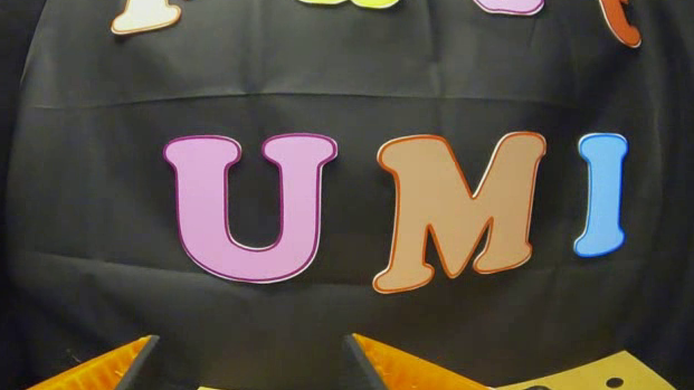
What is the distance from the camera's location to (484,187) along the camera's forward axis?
586 millimetres

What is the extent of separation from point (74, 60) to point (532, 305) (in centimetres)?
115.0

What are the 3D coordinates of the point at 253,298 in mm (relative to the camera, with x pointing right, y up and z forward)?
(-159, -213, 591)

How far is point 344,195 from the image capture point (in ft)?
1.866

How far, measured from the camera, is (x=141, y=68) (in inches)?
21.45

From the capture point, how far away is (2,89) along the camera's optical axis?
451mm

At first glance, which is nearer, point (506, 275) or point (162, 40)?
point (162, 40)

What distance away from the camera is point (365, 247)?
0.589m

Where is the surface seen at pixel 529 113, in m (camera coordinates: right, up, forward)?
(0.343, 0.157, 0.576)

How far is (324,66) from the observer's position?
1.837 feet

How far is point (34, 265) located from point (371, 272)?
2.357ft

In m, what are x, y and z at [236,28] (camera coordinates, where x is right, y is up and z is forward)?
(-0.187, 0.345, 0.555)

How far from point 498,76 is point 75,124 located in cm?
82.3

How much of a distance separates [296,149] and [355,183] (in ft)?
0.373

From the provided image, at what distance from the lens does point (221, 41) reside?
0.553 m

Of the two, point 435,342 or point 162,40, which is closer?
point 162,40

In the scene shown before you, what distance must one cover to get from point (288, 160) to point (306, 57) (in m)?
0.205

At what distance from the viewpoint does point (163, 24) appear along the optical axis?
0.545 metres

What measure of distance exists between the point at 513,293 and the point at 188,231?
0.647 metres

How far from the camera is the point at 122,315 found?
0.581m

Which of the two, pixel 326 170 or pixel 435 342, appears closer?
pixel 326 170
